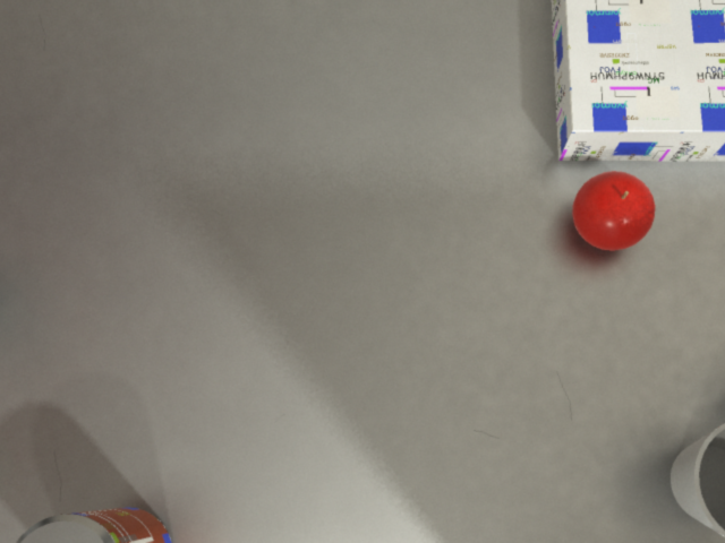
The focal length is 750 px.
(1) How far is the point at (681, 146) from me, looking through this camera?
Solution: The point at (681, 146) sits 23.2 inches from the camera.
(2) Depth estimate for the point at (301, 520), please.
Solution: The picture puts the point at (301, 520) at a depth of 22.1 inches.
(3) Would the point at (637, 121) be more than 10 inches from the camera in this shot? True or false?
Solution: true
(4) Distance of the point at (150, 241) from the lens?
Solution: The point at (150, 241) is at a depth of 24.8 inches.
(5) How far do you reckon the point at (301, 520) is from the point at (637, 121)?
Solution: The real-world distance between the point at (301, 520) and the point at (637, 121) is approximately 15.6 inches.
(6) Give me the range from the camera to the point at (308, 356).
Solution: Seen from the camera, the point at (308, 356) lies at a depth of 23.4 inches.
(7) Give me the range from the camera to the point at (112, 303).
Solution: Along the camera's viewing axis, the point at (112, 303) is 24.3 inches out.
